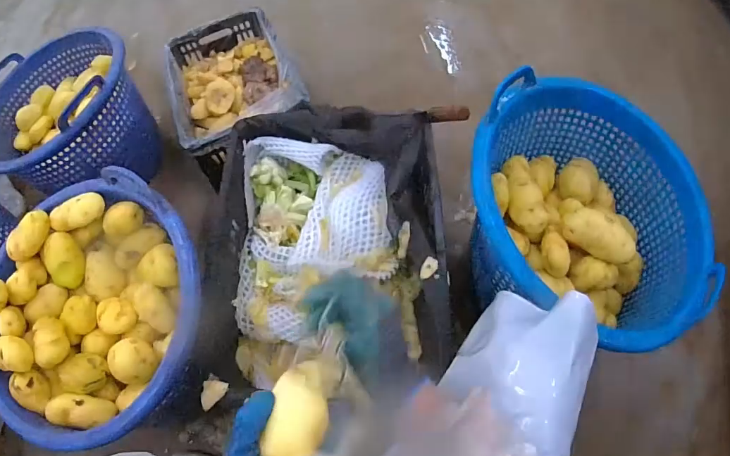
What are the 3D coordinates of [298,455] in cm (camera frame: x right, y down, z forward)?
(-4.9, 19.7, 33.7)

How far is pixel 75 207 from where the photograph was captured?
58.8 centimetres

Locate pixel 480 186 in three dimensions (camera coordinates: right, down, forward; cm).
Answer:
(16.7, -6.0, 60.4)

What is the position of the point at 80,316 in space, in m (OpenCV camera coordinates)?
(-0.452, 0.138, 0.578)

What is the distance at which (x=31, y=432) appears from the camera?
44.5cm

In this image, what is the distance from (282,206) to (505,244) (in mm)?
370

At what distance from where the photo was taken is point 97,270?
2.039ft

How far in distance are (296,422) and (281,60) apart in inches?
31.20

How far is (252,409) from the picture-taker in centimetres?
35.1

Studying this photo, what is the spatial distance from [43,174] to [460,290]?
93.1 cm

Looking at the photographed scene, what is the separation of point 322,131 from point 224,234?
0.236 m

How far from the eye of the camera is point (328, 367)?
0.386 m

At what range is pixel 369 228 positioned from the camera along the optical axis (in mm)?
697

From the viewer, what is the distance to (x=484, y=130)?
2.101 feet

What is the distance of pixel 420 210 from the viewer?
0.653 metres

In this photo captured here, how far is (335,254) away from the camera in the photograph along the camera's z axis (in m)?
0.708
